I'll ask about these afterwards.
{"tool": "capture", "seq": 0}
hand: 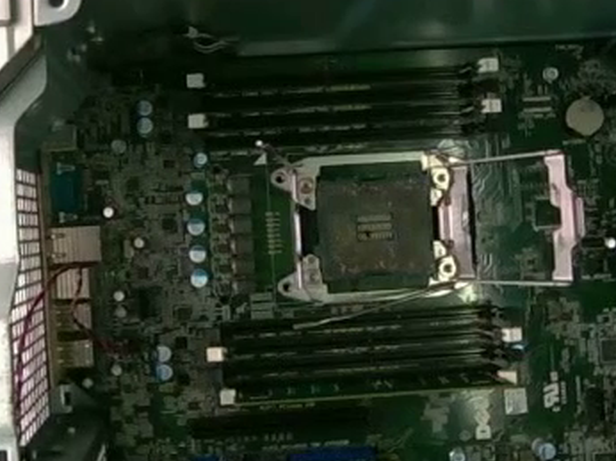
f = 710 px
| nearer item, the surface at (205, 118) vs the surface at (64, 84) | The surface at (64, 84). |
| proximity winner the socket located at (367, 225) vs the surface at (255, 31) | The surface at (255, 31). |
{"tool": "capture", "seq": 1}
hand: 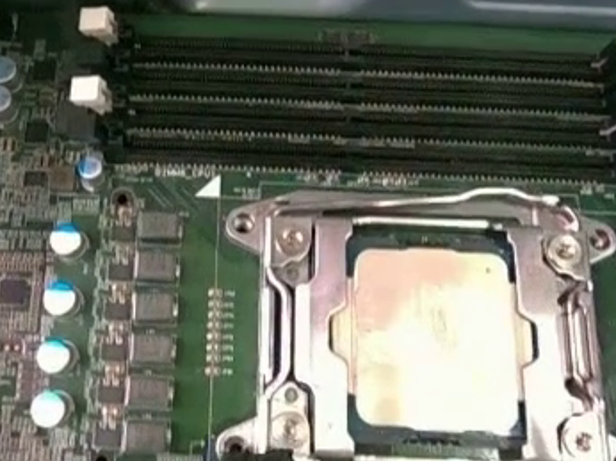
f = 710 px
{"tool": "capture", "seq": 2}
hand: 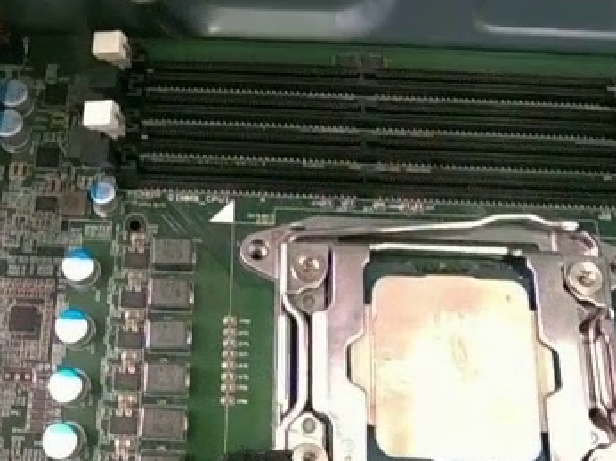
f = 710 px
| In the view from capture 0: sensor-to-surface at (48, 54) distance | 8.8 inches. |
